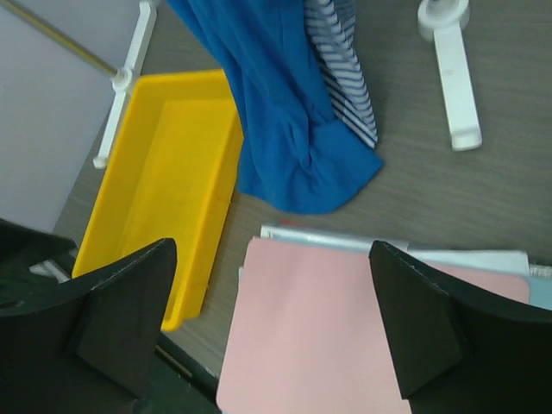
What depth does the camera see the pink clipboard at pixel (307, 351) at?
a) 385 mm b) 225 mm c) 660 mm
a) 385 mm
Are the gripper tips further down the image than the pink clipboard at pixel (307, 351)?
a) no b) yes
a) no
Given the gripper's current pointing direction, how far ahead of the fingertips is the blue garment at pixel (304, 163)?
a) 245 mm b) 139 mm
a) 245 mm
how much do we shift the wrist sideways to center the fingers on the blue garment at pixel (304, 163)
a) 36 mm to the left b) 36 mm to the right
b) 36 mm to the right
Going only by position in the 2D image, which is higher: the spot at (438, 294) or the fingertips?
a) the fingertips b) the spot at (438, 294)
a) the fingertips
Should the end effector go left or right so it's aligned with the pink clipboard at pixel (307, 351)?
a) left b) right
b) right
